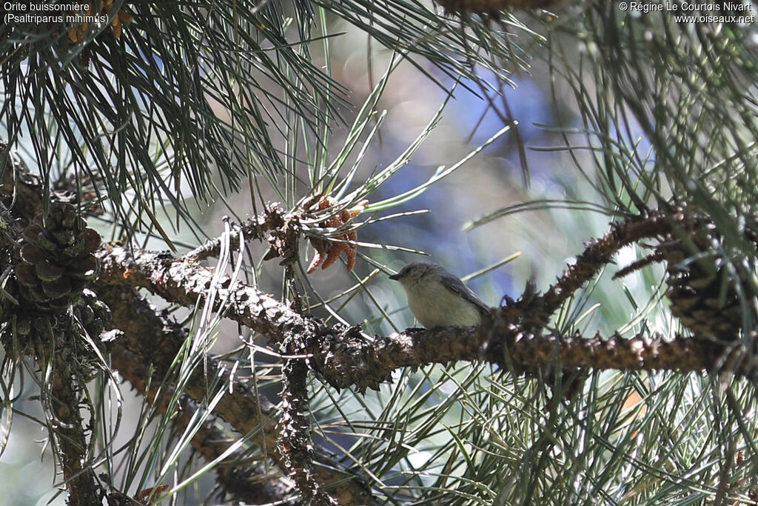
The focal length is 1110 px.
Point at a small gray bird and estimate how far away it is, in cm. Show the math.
Location: (439, 295)
Endpoints: (398, 273), (480, 320)
Size in the image = sqrt((480 - 398)**2 + (320 - 273)**2) = 95 px
True size ~ 6.0 cm
Distance = focal length * true size / size in the image = 1110 * 6.0 / 95 = 70.1 cm
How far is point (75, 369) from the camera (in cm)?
47.8
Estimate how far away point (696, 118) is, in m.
0.414
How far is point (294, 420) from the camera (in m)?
0.469
